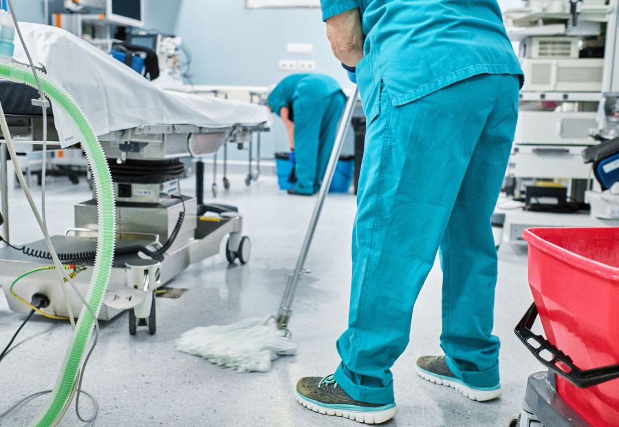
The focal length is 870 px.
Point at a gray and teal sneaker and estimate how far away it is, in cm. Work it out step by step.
Pixel: (450, 380)
Edges: (417, 362), (496, 398)
Size in the image = √((496 − 417)² + (398 − 362)²) = 87 px
Physical size ≈ 25.2 cm
Distance from the camera = focal length × physical size / size in the image = 870 × 25.2 / 87 = 252.0 cm
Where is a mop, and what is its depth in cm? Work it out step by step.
Pixel: (265, 330)
Edges: (230, 366), (357, 89)
Size in the image = √((357 − 230)² + (366 − 89)²) = 305 px
Physical size ≈ 95.0 cm
Distance from the camera = focal length × physical size / size in the image = 870 × 95.0 / 305 = 271.0 cm
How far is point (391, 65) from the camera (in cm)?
213.4
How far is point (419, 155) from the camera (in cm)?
213.0
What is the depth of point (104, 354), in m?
2.629
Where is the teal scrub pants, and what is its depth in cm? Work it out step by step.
Pixel: (428, 217)
Edges: (393, 402), (464, 80)
Size in the image = √((464 − 393)² + (402 − 80)²) = 330 px
Physical size ≈ 83.2 cm
Distance from the camera = focal length × physical size / size in the image = 870 × 83.2 / 330 = 219.3 cm
